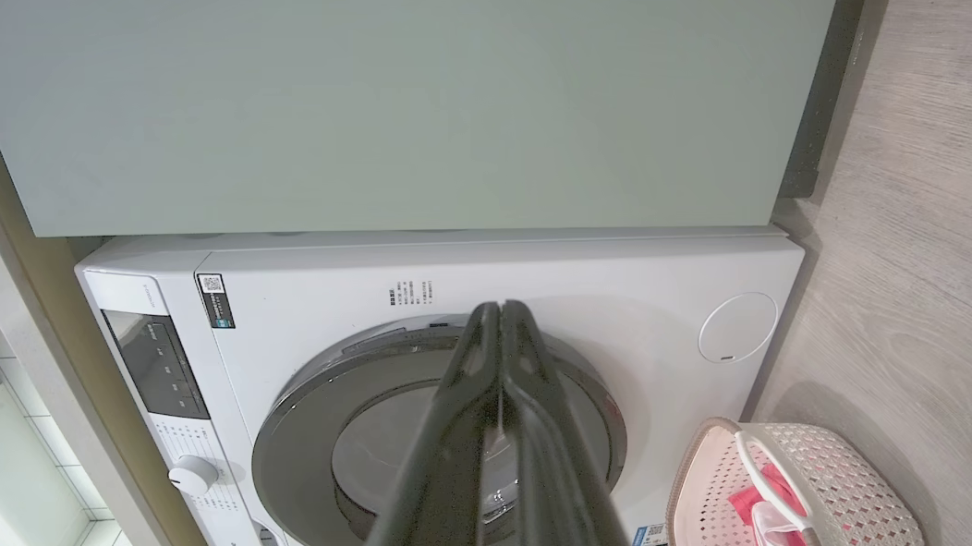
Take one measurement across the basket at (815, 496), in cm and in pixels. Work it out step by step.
Actual size ≈ 28.4 cm
Opposite edges: (670, 496), (898, 496)
Size in the image = 898 - 670 = 228 px
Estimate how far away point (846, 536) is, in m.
0.42
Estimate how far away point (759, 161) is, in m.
0.51
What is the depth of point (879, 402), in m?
0.51
